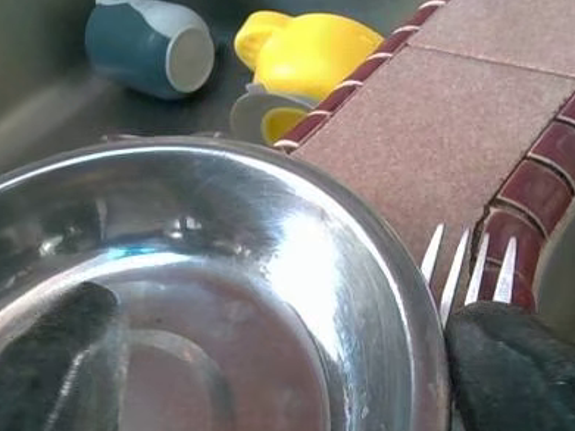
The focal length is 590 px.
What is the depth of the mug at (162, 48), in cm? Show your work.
Real size ≈ 11.3 cm
Opposite edges: (88, 24), (212, 65)
Apparent size = √((212 − 88)² + (65 − 24)²) = 131 px
Depth = focal length × real size / apparent size = 590 × 11.3 / 131 = 50.9 cm
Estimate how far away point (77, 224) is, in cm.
16.4
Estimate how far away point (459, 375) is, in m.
0.10
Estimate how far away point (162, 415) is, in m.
0.14
